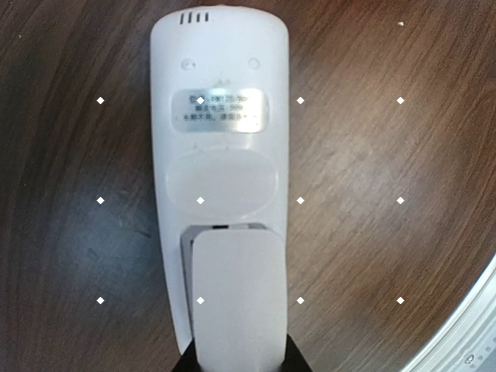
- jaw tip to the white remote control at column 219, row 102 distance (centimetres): 8.3
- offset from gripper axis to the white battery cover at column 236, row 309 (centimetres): left: 0.2, up: 3.2
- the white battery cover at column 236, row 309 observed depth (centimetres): 7.0
